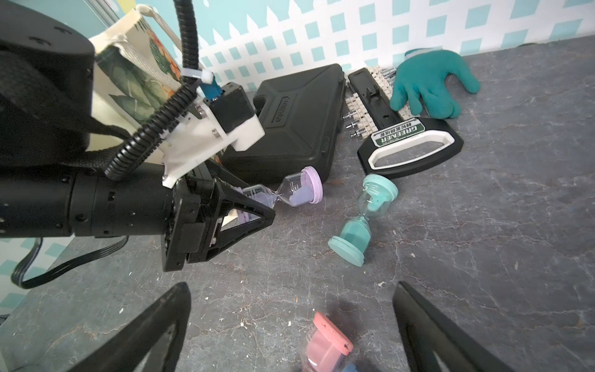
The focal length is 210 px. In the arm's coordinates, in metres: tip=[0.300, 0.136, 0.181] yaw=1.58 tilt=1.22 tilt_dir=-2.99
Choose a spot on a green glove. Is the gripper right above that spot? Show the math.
Green glove: at (422, 73)
Where the gripper would land: (347, 339)
Offset right in the image: about 0.186 m
Offset up in the image: about 0.339 m
Image right, in the arm's axes = (cos(yaw), sin(yaw)) = (cos(1.58), sin(1.58)) = (-0.009, 1.000)
Image up, in the arm's axes = (-sin(yaw), cos(yaw)) = (-1.000, -0.009)
Move = offset right * image right + offset up * image up = 0.186 * (-0.009, 1.000) + 0.339 * (-1.000, -0.009) = (-0.341, 0.183) m
Goal = tip + move = (0.300, 0.136) + (-0.341, 0.183) = (-0.041, 0.319) m
Length of the move = sqrt((-0.341)^2 + 0.183^2) = 0.387 m
Lined up (within 0.02 m)? 0.387 >= 0.02, so no
